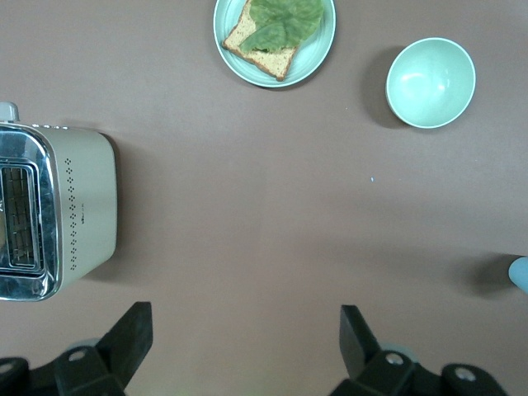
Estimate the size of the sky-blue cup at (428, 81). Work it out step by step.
Physical span ≈ 13.5 cm
Edges: (400, 53), (460, 113)
Span in pixels = √((460 - 400)² + (113 - 53)²) = 85 px
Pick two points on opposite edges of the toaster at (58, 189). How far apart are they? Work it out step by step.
Physical span ≈ 24.0 cm
Edges: (58, 126), (58, 290)
Span in pixels = 290 - 126 = 164 px
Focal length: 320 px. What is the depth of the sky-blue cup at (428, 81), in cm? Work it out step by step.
Depth = focal length · physical span / span in pixels = 320 · 13.5 / 85 = 50.8 cm
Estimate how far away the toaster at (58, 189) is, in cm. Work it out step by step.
Depth = focal length · physical span / span in pixels = 320 · 24.0 / 164 = 46.8 cm
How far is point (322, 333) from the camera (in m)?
0.626
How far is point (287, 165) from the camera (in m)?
0.575
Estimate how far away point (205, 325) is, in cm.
63.6
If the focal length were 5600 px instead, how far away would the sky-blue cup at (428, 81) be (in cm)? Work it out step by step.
Depth = focal length · physical span / span in pixels = 5600 · 13.5 / 85 = 889.4 cm
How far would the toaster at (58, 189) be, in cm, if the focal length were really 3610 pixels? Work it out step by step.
Depth = focal length · physical span / span in pixels = 3610 · 24.0 / 164 = 528.3 cm
